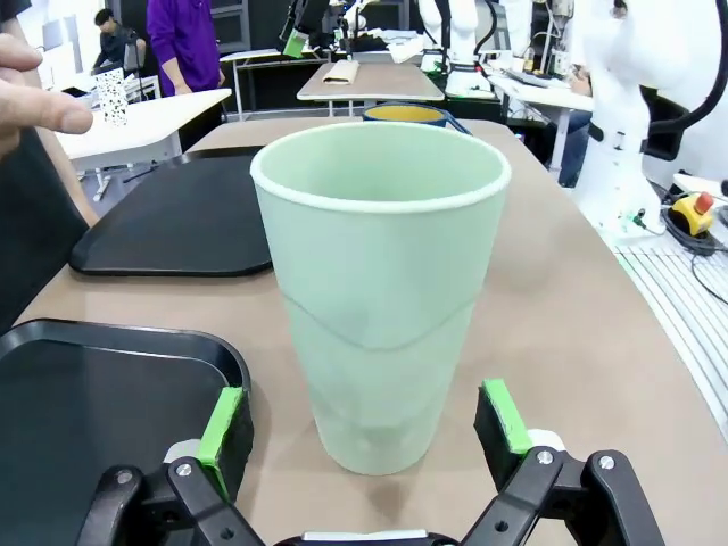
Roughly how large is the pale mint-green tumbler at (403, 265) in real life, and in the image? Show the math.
Real span ≈ 13.4 cm
Edges: (369, 123), (440, 414)
Span in pixels = √((440 − 369)² + (414 − 123)²) = 300 px
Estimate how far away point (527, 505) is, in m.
0.075
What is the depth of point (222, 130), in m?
0.781
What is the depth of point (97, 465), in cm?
18.8
